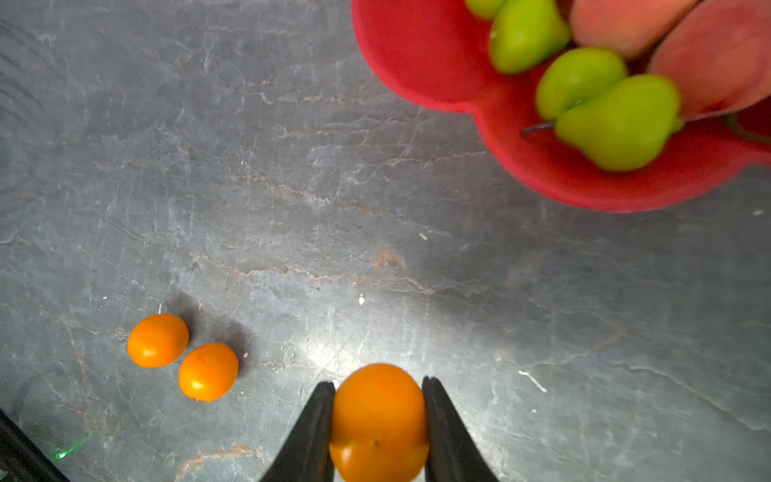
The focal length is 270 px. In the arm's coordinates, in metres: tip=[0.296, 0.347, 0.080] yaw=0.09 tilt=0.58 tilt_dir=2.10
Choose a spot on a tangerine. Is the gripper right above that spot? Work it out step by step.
Tangerine: at (378, 421)
Going straight down, the gripper lands at: (379, 394)
Error right in the picture ≈ 0.005 m
Error up in the picture ≈ 0.002 m
Picture right, in the arm's axes = (cos(yaw), sin(yaw)) = (cos(0.09), sin(0.09)) = (0.996, 0.090)
Picture up, in the arm's axes = (-sin(yaw), cos(yaw)) = (-0.090, 0.996)
Move = error right × picture right + error up × picture up = 0.005 × (0.996, 0.090) + 0.002 × (-0.090, 0.996) = (0.005, 0.002) m
Goal = tip + move = (0.296, 0.347) + (0.005, 0.002) = (0.301, 0.349) m
Distance to move = √(0.005² + 0.002²) = 0.005 m
Lined up (within 0.02 m)? 0.005 < 0.02, so yes
